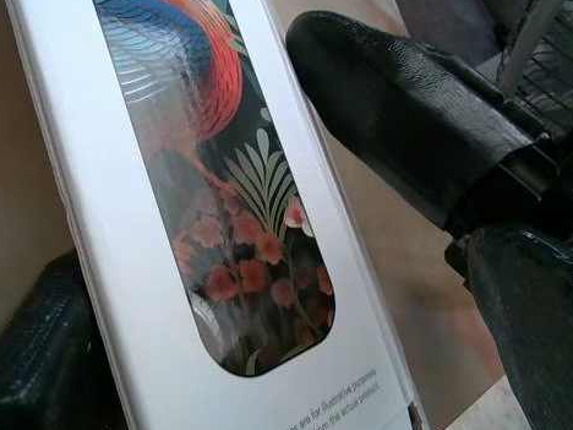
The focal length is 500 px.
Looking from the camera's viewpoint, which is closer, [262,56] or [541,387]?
[541,387]

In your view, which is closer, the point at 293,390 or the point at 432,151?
the point at 293,390

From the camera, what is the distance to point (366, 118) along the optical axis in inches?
4.81

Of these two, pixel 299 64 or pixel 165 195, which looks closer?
pixel 165 195

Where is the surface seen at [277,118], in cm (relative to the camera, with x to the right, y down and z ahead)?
(-0.2, -2.1, 10.6)

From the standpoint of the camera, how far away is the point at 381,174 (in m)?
0.127

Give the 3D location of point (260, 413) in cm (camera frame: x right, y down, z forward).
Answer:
(-0.4, 3.2, 8.0)

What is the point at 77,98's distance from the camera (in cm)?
7.3

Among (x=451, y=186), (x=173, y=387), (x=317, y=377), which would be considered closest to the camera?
(x=173, y=387)

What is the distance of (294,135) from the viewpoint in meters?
0.108

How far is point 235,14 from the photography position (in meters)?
0.108

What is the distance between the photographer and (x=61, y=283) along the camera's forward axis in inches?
2.65

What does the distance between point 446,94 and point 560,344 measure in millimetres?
62

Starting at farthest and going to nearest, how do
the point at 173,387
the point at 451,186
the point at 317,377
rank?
the point at 451,186 > the point at 317,377 > the point at 173,387

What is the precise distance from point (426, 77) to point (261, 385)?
78mm

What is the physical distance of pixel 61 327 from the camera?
0.205ft

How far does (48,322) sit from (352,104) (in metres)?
0.087

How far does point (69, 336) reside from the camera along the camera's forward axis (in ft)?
0.205

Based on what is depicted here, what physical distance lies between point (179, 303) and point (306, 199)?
3.9 centimetres

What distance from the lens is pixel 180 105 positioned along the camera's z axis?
3.43 inches

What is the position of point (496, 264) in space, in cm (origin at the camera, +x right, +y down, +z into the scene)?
(3.7, 0.9, 8.9)
